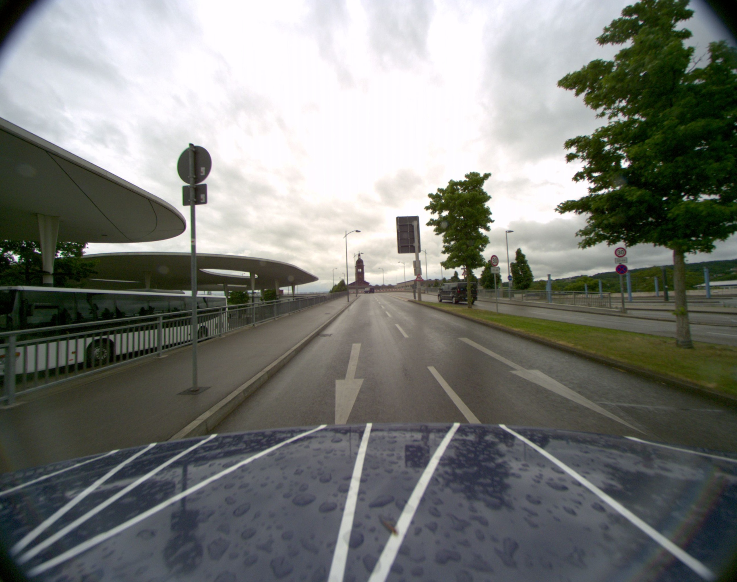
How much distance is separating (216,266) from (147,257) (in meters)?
5.78

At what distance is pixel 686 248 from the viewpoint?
16.4ft

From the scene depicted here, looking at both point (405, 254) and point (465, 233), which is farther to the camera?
point (405, 254)

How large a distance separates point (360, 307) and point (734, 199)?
2033 centimetres

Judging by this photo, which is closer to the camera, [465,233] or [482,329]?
[482,329]

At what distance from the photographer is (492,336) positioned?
26.7 ft

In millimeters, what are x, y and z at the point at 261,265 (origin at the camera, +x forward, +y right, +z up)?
(31154, -13093, 3397)

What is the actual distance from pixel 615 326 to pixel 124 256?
1423 inches

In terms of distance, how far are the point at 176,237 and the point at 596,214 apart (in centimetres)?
2269

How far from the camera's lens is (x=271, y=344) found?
310 inches

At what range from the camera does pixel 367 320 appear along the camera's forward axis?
1358 cm

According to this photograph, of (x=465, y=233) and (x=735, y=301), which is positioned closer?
(x=465, y=233)

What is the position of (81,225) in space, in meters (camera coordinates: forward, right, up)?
(13.30, -14.84, 3.50)

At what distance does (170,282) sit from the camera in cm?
4220

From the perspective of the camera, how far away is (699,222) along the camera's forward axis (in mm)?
4651

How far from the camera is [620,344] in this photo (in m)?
6.20

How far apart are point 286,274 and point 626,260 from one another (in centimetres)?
3624

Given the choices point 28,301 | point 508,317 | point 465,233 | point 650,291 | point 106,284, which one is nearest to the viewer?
point 28,301

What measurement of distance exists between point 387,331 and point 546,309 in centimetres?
1437

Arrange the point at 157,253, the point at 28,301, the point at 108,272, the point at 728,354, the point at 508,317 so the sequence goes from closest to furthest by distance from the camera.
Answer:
the point at 728,354 → the point at 28,301 → the point at 508,317 → the point at 157,253 → the point at 108,272

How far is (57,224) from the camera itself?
12231 millimetres

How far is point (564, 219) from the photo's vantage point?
6.19m

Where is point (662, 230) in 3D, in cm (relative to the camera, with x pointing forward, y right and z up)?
(549, 620, 133)
